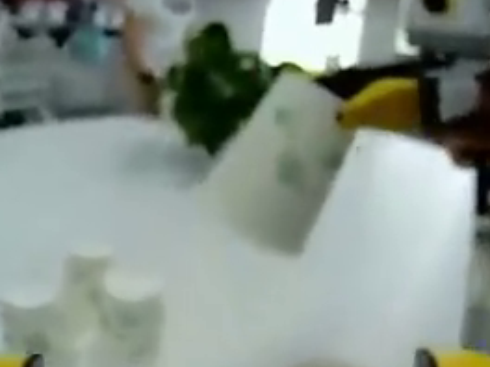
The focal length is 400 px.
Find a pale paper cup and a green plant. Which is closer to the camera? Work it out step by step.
Pale paper cup: at (271, 180), depth ≈ 19.4 cm
Green plant: at (218, 84), depth ≈ 75.3 cm
Depths: 19.4 < 75.3
Closer to the camera: pale paper cup
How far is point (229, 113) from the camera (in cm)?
80.2
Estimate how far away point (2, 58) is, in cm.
244.2
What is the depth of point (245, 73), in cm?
80.6
